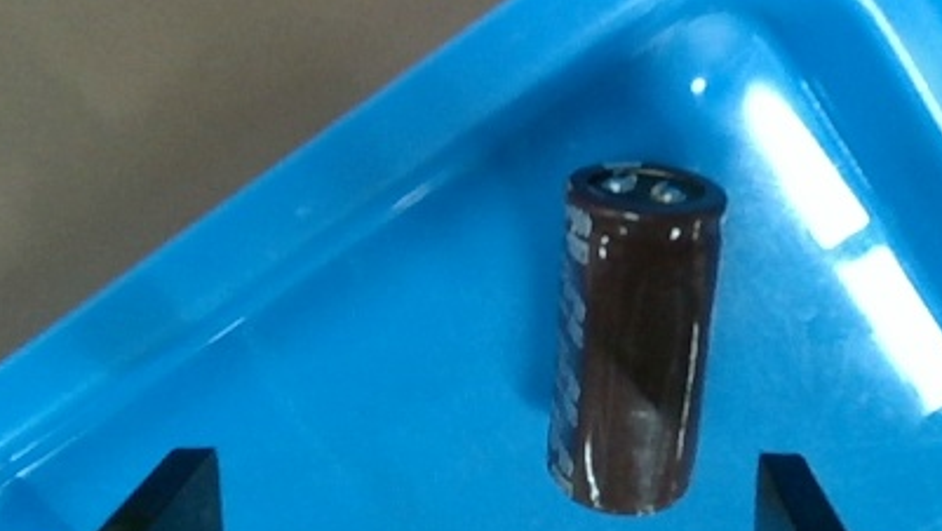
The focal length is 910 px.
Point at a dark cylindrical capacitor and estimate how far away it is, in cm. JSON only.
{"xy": [644, 219], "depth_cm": 15.2}
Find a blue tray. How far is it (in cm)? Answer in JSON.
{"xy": [926, 334], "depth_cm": 19.1}
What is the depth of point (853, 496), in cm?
20.2
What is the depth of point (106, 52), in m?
0.18
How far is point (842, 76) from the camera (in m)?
0.16
